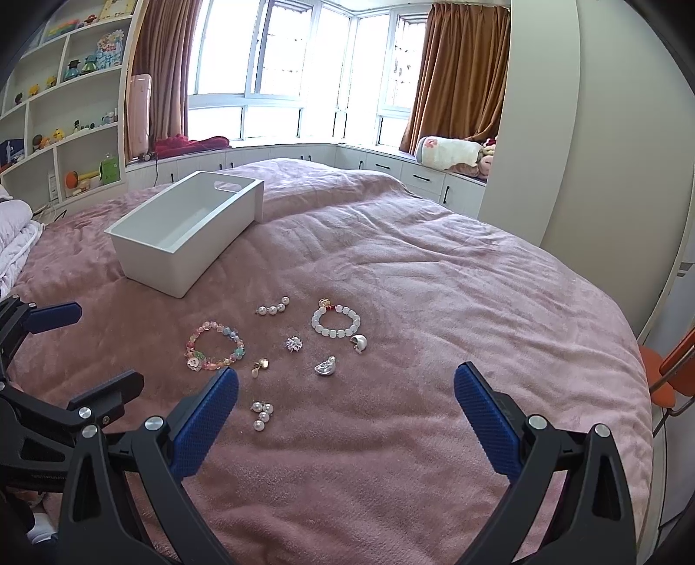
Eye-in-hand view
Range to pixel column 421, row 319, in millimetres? Around 388 millimetres
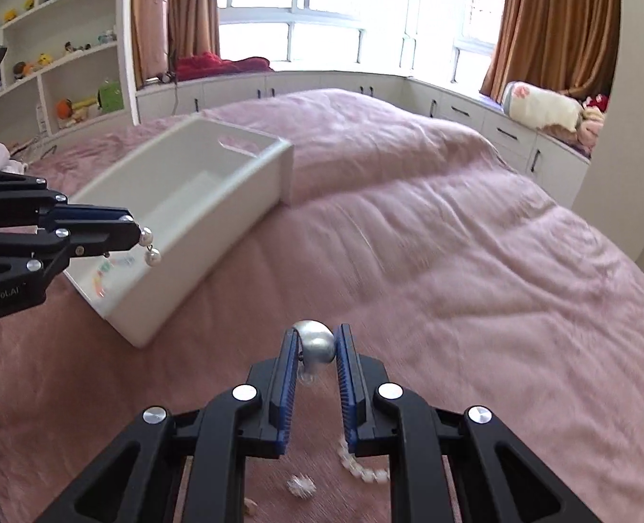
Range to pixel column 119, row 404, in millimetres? Around 204 millimetres
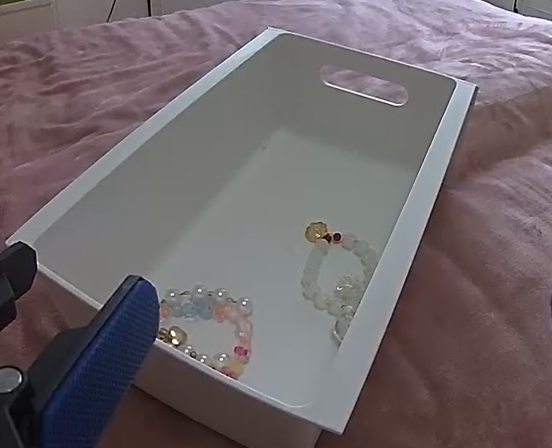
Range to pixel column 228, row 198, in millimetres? Around 398 millimetres
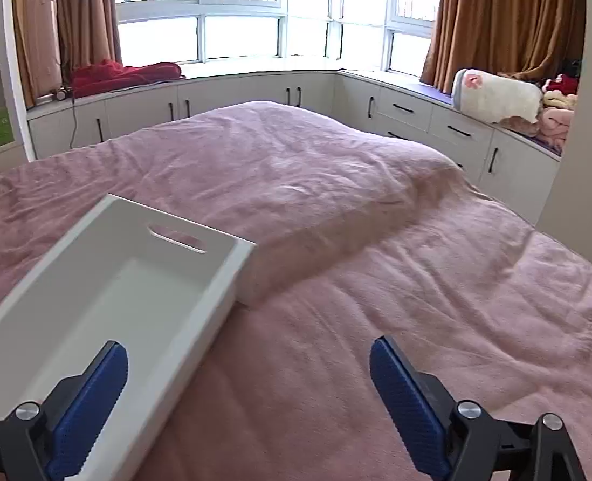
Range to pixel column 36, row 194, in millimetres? Around 598 millimetres
